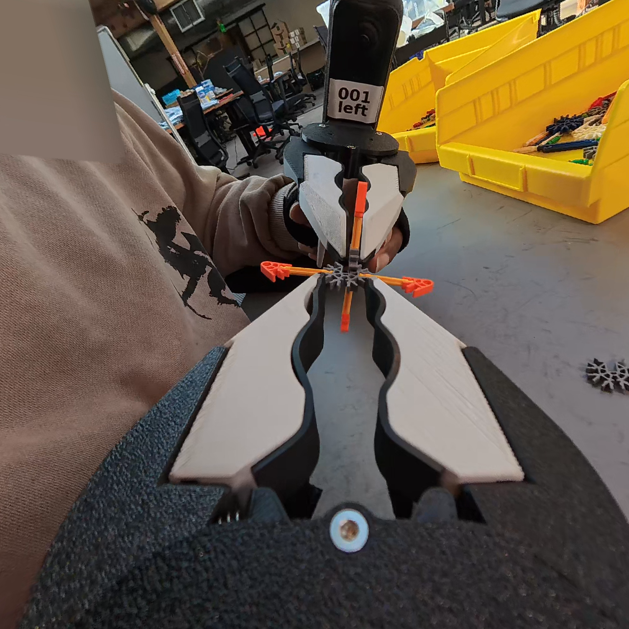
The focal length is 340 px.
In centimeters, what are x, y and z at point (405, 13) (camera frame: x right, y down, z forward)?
(61.3, -198.2, 216.4)

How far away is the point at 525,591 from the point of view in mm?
43

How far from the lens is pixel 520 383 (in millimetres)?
184

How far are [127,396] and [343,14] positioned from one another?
268 millimetres

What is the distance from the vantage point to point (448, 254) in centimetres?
30.3

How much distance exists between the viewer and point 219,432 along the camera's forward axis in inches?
2.90

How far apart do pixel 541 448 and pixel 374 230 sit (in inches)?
5.29

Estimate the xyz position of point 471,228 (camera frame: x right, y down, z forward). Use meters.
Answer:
(0.158, -0.085, 0.318)

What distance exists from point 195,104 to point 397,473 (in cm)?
392.2

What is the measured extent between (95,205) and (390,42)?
8.86 inches

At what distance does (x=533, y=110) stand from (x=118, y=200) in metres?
0.449

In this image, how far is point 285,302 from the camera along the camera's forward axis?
0.384 ft

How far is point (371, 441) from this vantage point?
20.1cm

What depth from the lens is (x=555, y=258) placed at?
0.794ft

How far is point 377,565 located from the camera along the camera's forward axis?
4.7 cm

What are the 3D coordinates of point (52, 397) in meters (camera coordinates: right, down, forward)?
(-0.135, 0.044, 0.193)

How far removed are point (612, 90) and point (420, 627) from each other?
0.587 meters

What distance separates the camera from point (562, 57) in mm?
354
